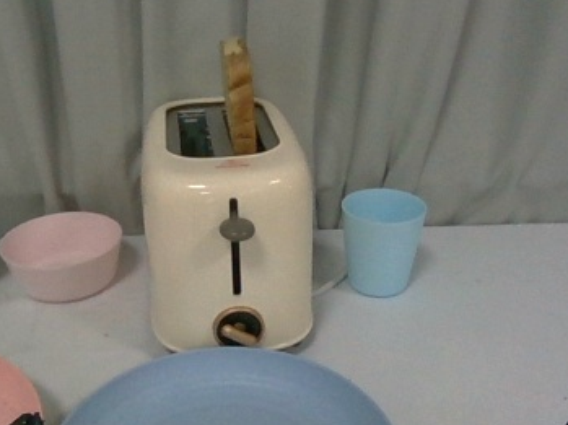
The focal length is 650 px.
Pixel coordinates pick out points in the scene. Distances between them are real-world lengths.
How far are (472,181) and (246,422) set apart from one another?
39.6 cm

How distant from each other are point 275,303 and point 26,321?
243 mm

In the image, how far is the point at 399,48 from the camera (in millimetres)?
632

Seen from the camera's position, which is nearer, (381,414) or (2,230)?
(381,414)

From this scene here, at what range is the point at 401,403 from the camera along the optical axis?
488 mm

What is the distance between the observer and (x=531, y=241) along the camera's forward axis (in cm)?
72.7

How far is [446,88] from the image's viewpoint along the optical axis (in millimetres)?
666

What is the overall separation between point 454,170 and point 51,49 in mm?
428

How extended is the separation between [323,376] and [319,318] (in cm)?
11.6

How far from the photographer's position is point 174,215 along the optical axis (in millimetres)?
462

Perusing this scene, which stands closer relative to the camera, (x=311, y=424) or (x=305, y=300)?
(x=311, y=424)

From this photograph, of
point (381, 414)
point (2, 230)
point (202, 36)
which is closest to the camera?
point (381, 414)

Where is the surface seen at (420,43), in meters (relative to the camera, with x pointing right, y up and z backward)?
(0.126, 0.156, -0.633)

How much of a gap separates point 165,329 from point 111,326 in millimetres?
86

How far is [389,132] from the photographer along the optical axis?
2.232 feet

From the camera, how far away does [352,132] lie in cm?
68.2

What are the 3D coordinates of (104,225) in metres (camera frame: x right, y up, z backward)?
(-0.187, -0.014, -0.667)

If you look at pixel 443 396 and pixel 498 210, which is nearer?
pixel 443 396

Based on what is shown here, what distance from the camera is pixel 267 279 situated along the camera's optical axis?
48.9 centimetres

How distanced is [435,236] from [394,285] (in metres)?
0.137

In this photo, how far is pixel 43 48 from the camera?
2.008 feet

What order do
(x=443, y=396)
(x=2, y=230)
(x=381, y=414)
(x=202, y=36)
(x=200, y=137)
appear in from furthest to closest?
1. (x=2, y=230)
2. (x=202, y=36)
3. (x=200, y=137)
4. (x=443, y=396)
5. (x=381, y=414)

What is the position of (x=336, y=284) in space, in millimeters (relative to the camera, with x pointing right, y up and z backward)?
(50, -71, -639)
